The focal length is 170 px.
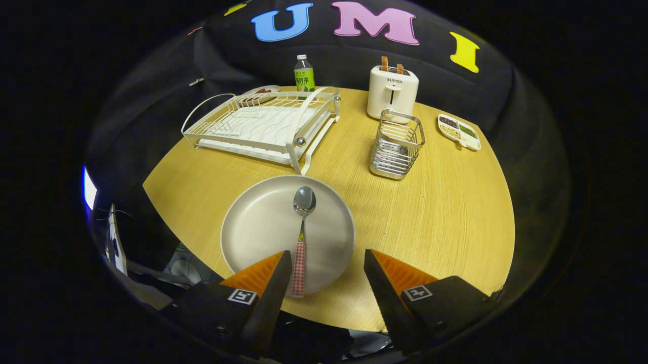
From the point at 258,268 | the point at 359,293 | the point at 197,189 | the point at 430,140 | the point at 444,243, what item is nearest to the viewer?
the point at 258,268

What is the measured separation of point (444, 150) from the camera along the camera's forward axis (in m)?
0.313

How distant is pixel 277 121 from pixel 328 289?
455 millimetres

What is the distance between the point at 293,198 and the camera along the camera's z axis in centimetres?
26.0

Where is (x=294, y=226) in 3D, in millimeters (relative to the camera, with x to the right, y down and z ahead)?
(-50, 64, 234)

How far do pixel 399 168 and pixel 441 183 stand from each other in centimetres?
10.3

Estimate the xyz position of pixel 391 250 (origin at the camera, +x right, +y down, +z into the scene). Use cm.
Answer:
(8.7, 9.8, 20.3)

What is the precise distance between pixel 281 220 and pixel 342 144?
0.215 m

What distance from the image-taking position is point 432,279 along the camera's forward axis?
76 mm

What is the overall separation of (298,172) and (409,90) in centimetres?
33.0

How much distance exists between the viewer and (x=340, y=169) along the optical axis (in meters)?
0.298

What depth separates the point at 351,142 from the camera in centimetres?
34.2

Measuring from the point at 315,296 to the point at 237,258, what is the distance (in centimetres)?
12.9

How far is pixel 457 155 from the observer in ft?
0.990

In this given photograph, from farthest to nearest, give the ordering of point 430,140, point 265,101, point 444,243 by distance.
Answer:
point 265,101, point 430,140, point 444,243

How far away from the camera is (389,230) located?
222 millimetres

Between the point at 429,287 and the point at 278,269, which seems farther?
the point at 278,269

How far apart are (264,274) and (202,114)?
3.721 ft

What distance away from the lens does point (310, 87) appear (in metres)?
0.433

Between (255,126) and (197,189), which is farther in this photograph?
(255,126)

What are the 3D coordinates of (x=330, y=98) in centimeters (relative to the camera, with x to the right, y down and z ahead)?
(0.4, -23.6, 32.8)

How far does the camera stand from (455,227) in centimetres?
20.7
